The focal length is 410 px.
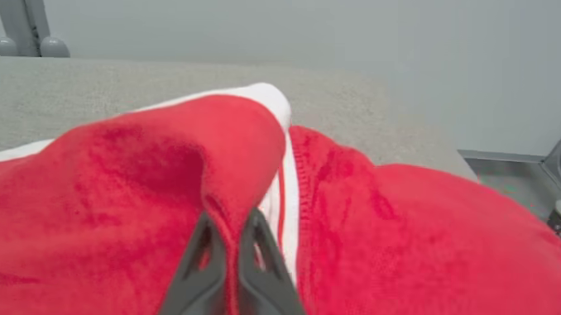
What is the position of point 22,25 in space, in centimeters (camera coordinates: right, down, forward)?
(-37.7, -19.6, 57.1)

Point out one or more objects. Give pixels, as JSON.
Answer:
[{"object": "white waistband", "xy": [274, 102]}]

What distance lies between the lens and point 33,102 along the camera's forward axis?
257 mm

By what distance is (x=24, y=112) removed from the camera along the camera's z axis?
0.807ft

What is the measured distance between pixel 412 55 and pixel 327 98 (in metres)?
0.449

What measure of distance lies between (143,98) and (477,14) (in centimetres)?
61.4

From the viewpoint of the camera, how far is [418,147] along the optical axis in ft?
0.983

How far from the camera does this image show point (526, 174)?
964 mm

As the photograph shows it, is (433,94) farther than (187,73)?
Yes

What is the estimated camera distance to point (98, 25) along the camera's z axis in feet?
1.956

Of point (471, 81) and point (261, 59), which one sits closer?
point (261, 59)

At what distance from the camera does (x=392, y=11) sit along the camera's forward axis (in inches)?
26.34

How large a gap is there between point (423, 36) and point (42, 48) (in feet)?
1.963

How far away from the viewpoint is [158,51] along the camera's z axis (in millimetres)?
640

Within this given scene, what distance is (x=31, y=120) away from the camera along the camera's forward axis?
240mm

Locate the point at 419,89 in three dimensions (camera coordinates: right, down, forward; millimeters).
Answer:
(245, -120, 769)

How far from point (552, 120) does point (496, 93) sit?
6.83 inches

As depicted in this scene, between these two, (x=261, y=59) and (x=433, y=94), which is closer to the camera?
(x=261, y=59)
